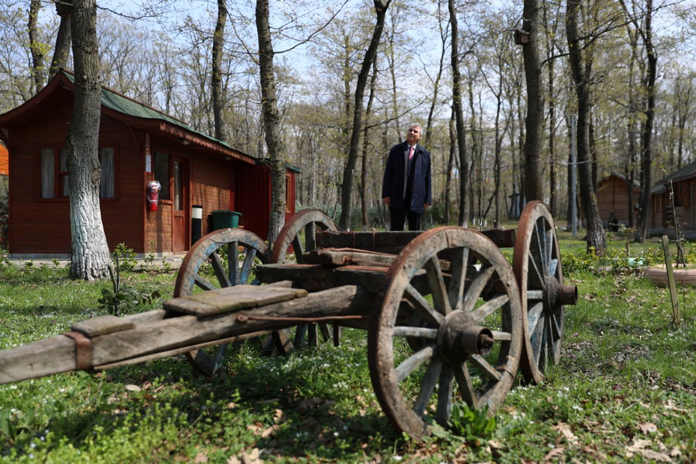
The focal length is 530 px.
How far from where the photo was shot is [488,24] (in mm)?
21578

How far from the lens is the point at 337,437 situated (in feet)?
9.95

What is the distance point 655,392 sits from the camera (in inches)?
150

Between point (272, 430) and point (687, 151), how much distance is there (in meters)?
51.9

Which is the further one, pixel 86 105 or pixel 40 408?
pixel 86 105

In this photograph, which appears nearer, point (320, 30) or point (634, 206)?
point (320, 30)

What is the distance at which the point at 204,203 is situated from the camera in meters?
15.4

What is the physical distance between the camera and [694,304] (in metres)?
6.87

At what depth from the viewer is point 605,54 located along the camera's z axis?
2486cm

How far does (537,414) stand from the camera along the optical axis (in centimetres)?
349

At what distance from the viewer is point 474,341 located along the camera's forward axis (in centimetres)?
290

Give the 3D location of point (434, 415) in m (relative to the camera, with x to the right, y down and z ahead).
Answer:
(0.51, 1.08, 3.08)

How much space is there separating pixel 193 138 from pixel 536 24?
8.14 metres

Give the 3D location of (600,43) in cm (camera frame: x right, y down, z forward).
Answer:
(920, -687, 1920)

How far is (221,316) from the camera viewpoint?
8.39ft

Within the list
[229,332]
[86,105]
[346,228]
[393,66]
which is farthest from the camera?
[393,66]

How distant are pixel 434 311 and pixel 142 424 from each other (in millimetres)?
1701

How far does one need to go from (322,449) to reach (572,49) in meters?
12.0

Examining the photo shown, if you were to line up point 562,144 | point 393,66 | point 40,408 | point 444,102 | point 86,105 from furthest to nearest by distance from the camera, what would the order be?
1. point 562,144
2. point 393,66
3. point 444,102
4. point 86,105
5. point 40,408

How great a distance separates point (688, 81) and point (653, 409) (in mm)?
41933

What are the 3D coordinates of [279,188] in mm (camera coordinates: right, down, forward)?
(-1267, -803, 9773)

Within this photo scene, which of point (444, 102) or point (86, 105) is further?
point (444, 102)

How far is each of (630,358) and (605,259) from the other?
6.51m
